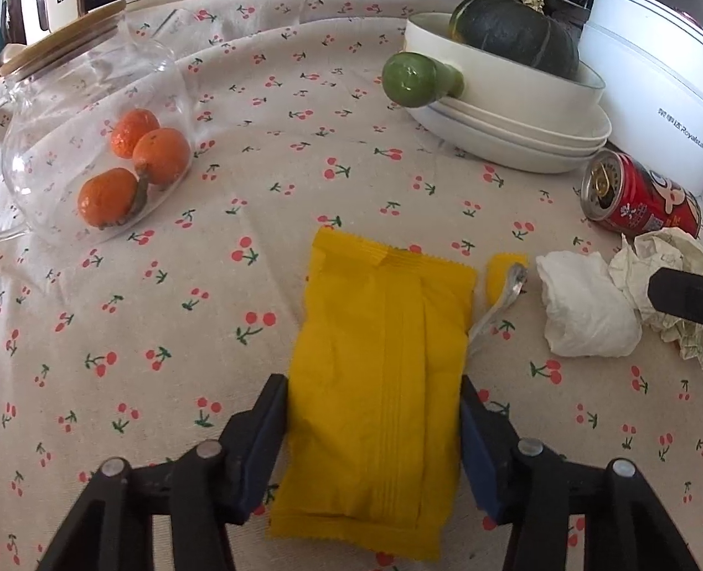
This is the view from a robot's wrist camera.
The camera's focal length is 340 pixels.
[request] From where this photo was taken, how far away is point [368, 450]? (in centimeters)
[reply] about 9.1cm
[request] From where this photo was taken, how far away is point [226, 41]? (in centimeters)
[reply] about 23.3cm
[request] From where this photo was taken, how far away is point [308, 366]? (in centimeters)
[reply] about 11.0cm
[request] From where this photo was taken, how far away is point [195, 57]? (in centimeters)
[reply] about 21.6cm
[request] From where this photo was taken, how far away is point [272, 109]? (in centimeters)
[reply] about 23.5cm
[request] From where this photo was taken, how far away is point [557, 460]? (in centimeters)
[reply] about 6.4cm
